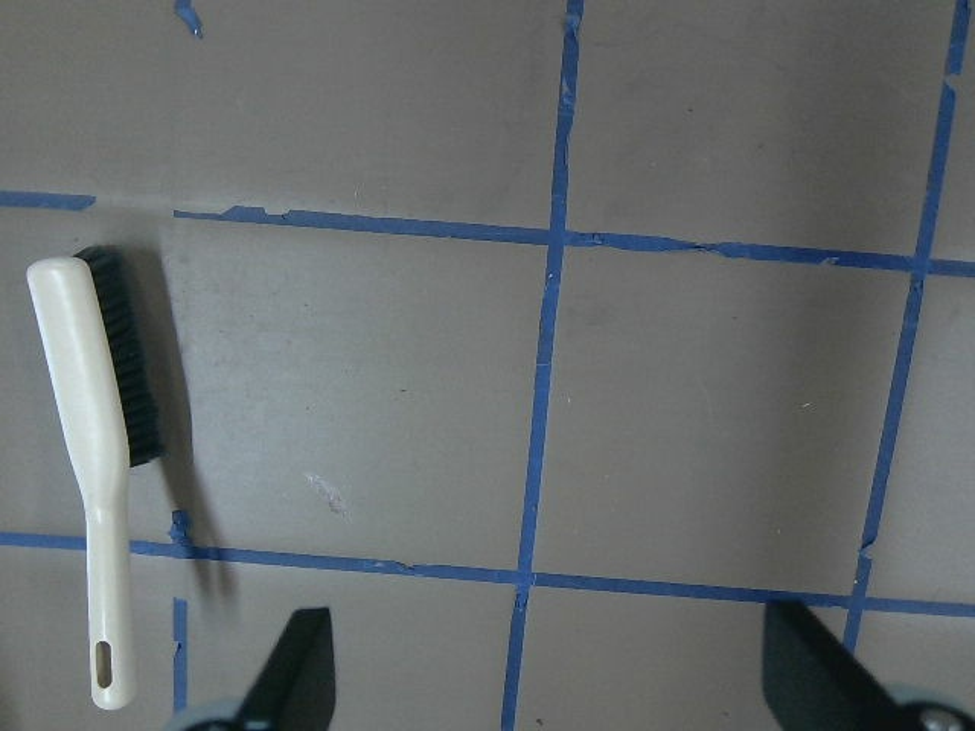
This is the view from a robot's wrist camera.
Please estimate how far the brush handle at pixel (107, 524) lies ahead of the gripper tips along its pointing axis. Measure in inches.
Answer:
10.6 in
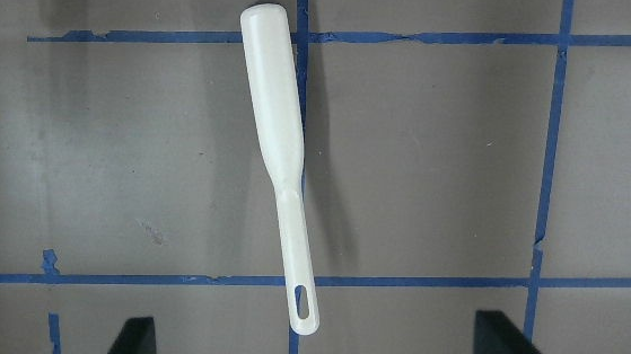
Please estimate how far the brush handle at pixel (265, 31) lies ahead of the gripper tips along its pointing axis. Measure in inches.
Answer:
11.4 in
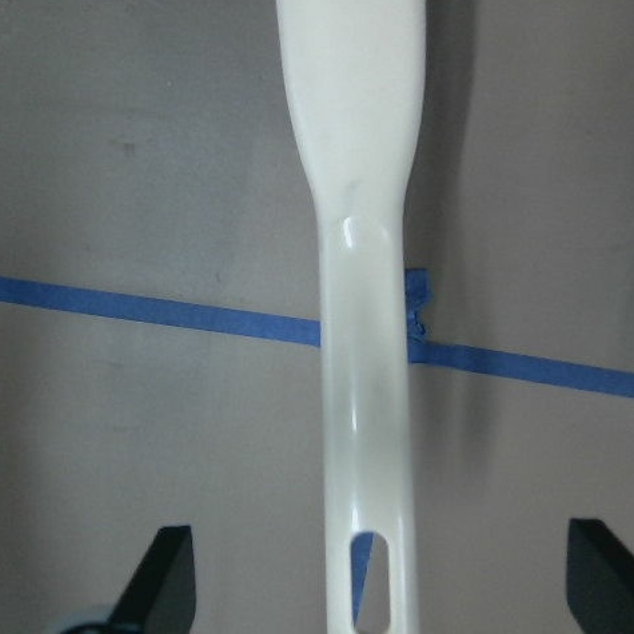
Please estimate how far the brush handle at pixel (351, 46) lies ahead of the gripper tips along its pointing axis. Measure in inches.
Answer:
1.5 in
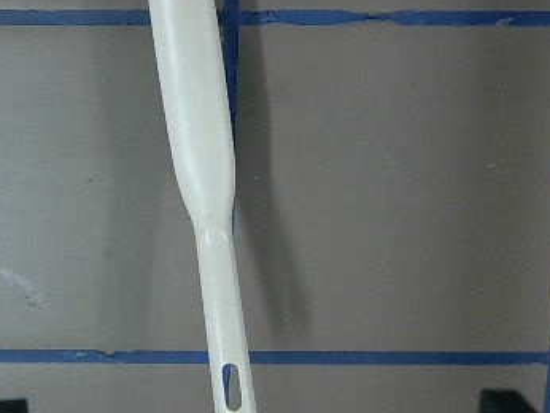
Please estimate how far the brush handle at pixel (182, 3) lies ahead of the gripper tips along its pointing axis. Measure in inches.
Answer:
11.6 in
